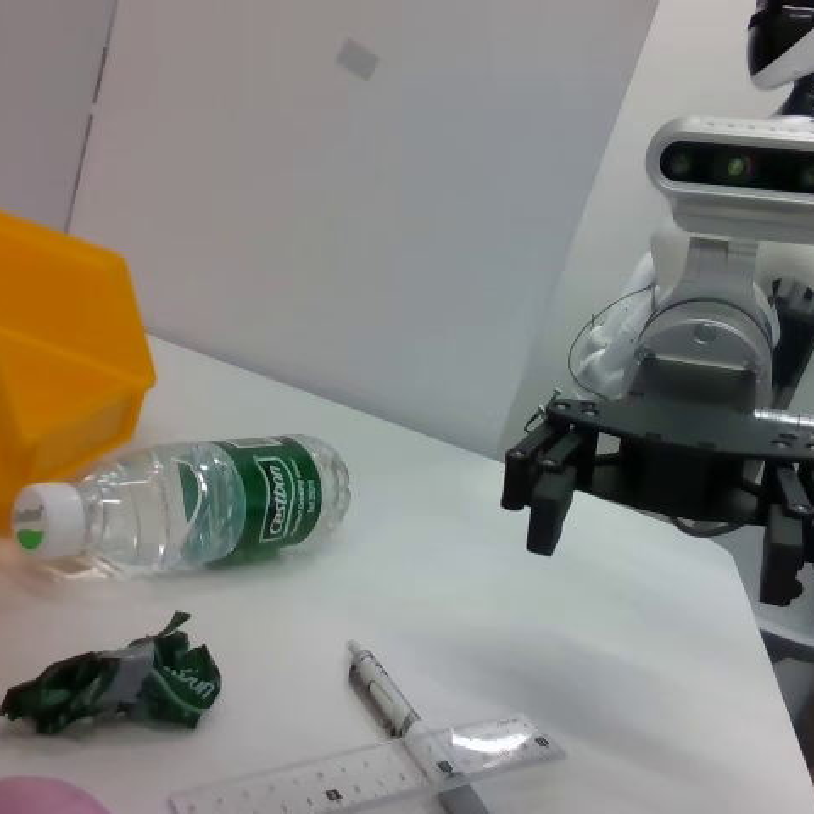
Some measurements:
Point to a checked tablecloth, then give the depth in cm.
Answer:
checked tablecloth not visible
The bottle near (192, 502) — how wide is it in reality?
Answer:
6.2 cm
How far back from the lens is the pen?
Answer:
44.4 cm
